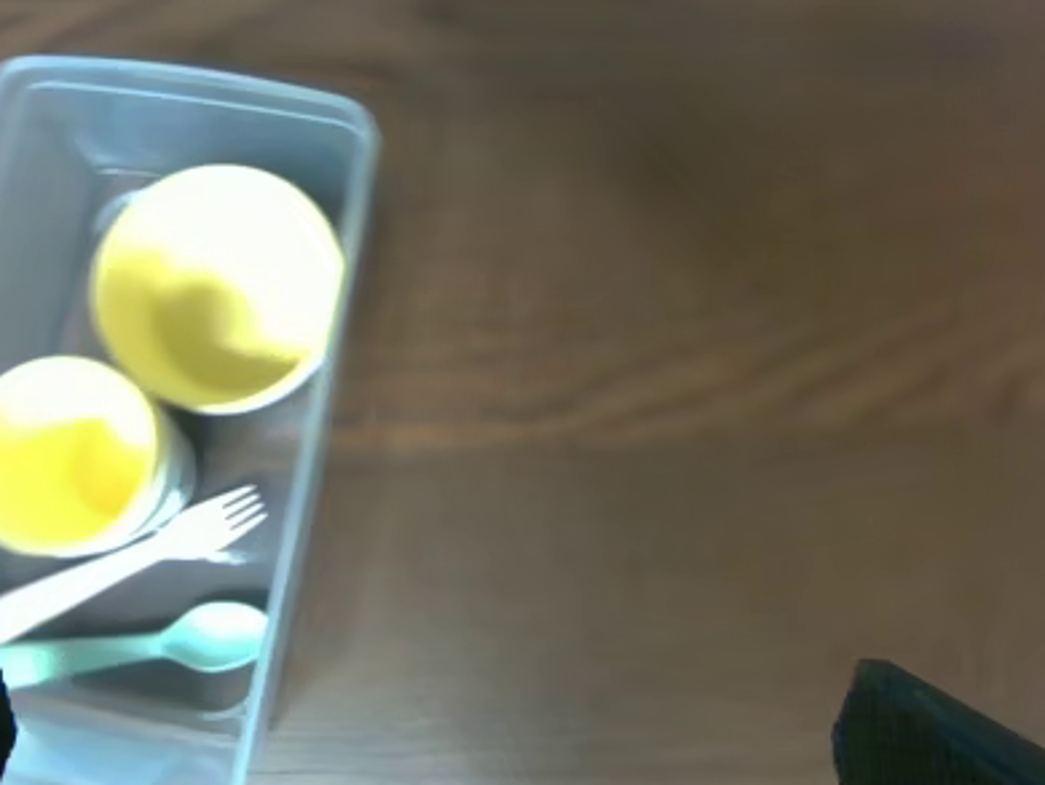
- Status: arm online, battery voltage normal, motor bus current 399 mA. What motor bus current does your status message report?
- The motor bus current is reported as 399 mA.
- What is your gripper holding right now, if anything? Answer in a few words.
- Nothing visible.
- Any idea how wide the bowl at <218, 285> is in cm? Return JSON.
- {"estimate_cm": 12.2}
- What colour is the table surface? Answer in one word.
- Brown
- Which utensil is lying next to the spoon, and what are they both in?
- A fork is next to the spoon, and both are in the clear plastic bin.
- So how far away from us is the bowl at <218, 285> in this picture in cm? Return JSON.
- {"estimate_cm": 45.6}
